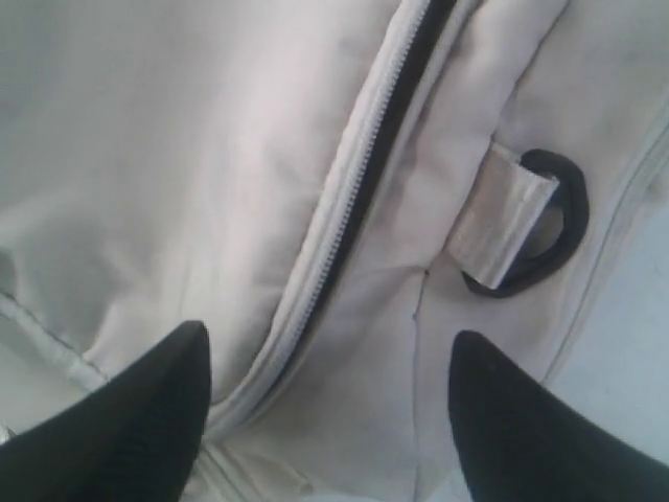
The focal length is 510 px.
Query: How far is the bag @ <347, 183> in front of your fingers, counting only the gripper's forward direction? (Unit: inches) Answer in JSON.
Result: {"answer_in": 1.2}
Query: sideways + vertical offset from gripper axis to the bag @ <347, 183>
(Unit: inches) Answer in JSON. Positive means right and down.
Result: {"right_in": 0.2, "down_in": -1.4}
